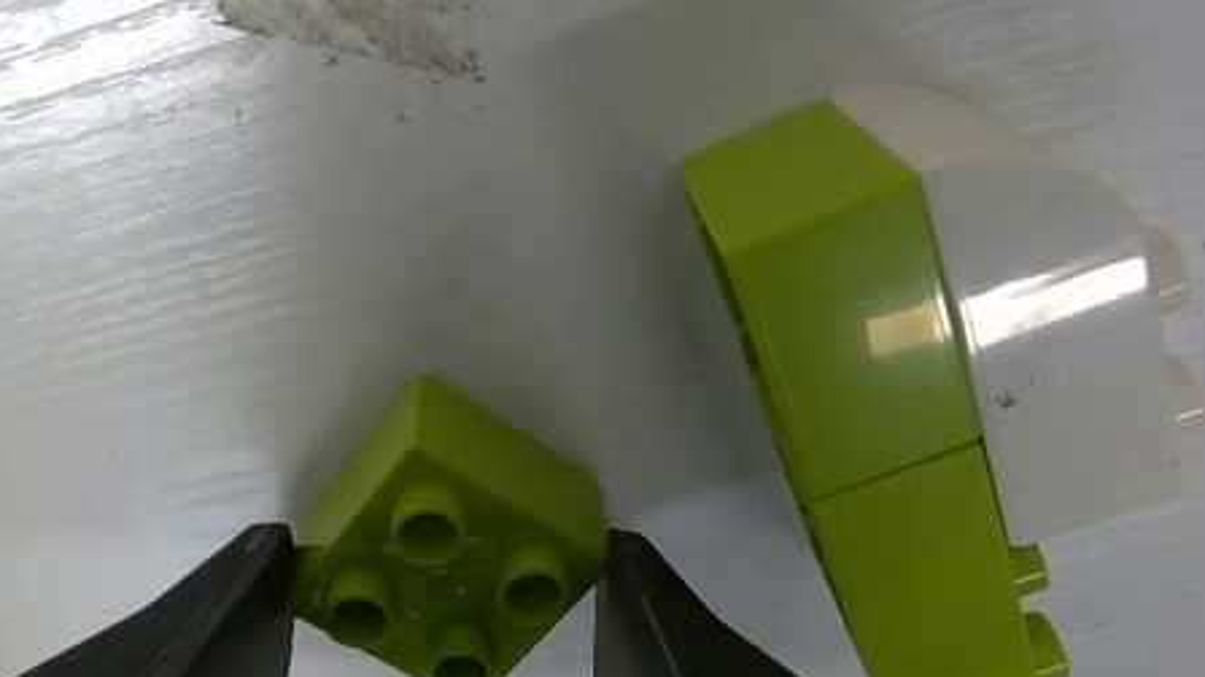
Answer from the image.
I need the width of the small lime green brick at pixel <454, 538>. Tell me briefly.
Just about 3.6 centimeters.

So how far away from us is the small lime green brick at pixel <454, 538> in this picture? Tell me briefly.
Roughly 13.1 centimeters.

